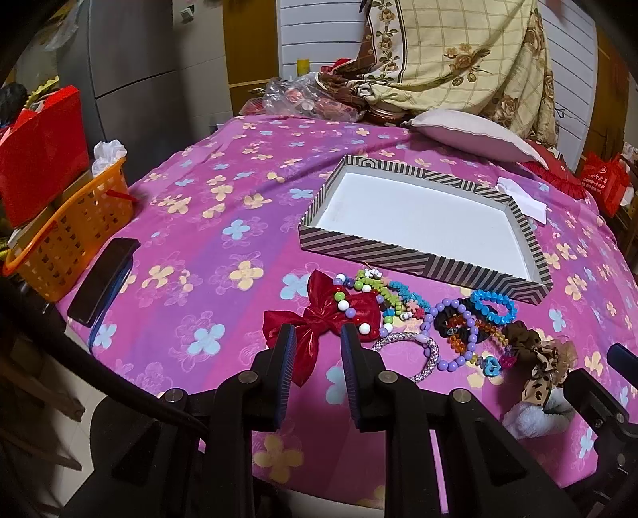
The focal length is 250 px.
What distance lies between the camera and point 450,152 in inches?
22.08

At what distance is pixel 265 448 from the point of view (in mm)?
149

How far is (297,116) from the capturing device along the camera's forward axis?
76.2 centimetres

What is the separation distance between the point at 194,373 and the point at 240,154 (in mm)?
518

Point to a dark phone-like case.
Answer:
(102, 275)

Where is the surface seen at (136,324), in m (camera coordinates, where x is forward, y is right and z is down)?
(0.220, -0.211, 0.066)

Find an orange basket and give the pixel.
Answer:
[76, 235]

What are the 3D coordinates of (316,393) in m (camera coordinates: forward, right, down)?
(0.182, -0.003, 0.103)

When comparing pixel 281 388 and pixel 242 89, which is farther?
pixel 242 89

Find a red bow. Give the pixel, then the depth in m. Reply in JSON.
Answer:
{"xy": [319, 323], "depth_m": 0.212}

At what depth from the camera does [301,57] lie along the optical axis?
910 mm

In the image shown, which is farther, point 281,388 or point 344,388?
point 344,388

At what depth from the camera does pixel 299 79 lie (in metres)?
0.848

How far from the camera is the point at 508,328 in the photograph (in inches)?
7.73

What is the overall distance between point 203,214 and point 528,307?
47.8 cm

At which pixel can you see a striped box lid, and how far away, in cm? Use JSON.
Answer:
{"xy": [419, 255], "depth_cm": 24.1}

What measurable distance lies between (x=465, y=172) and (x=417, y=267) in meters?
0.399

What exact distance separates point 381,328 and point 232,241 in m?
0.217

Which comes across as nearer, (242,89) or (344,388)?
(344,388)

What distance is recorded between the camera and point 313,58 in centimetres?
90.6

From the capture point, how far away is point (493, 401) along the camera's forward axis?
0.524ft
